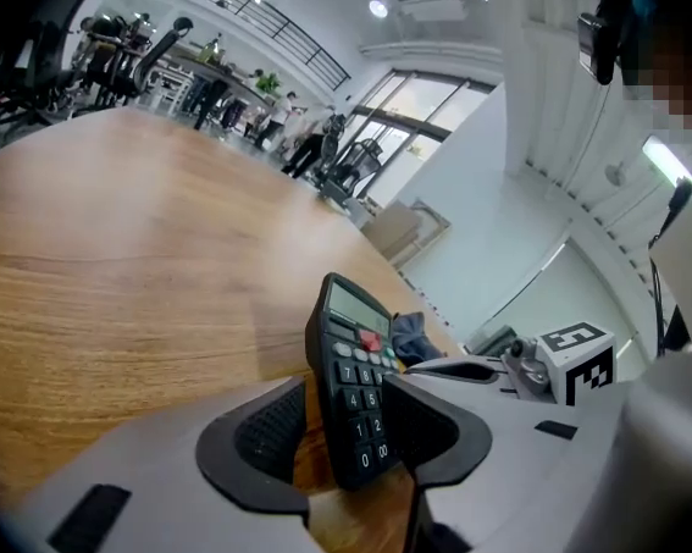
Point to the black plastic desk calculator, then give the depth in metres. [356, 380], 0.11 m
